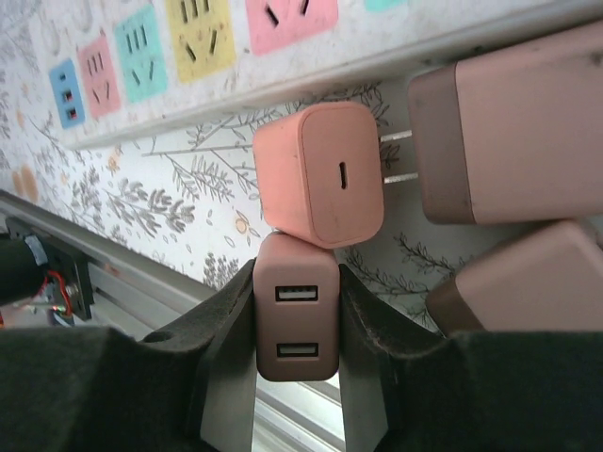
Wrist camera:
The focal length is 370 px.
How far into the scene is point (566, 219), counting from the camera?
~8.4cm.

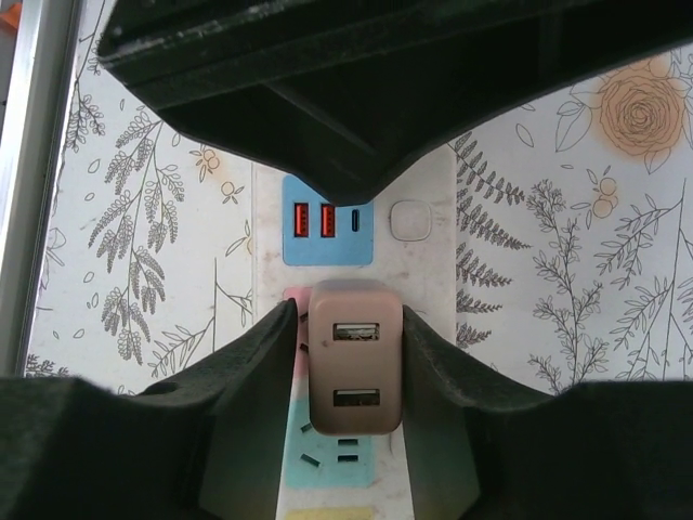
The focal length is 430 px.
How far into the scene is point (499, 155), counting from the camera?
~19.4cm.

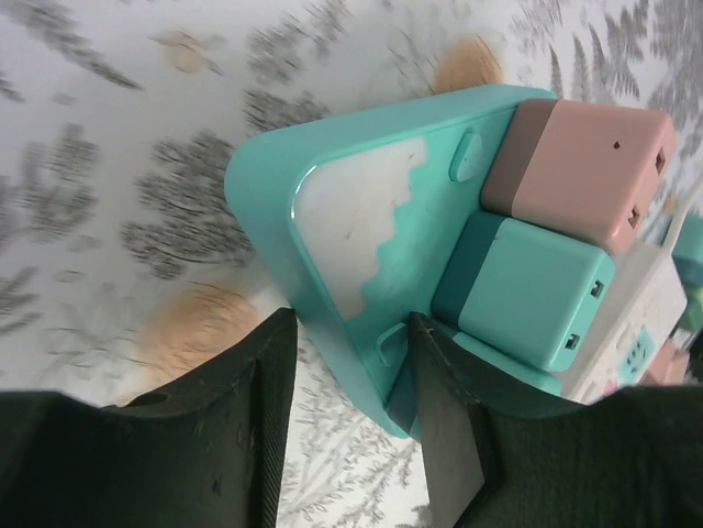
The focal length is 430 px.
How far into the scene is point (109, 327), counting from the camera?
~13.6cm.

